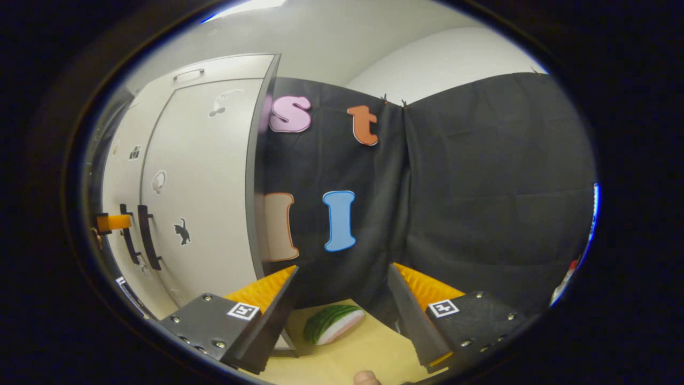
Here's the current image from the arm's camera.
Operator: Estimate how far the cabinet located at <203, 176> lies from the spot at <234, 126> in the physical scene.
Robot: They're about 12.4 cm apart.
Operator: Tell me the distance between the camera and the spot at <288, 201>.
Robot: It's roughly 67.1 cm from the lens.
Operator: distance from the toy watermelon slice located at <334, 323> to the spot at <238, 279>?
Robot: It comes to 49.9 cm.
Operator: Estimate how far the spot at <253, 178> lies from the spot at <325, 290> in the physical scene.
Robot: Somewhere around 80.2 cm.
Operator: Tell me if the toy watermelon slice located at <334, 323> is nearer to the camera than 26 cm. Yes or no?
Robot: no
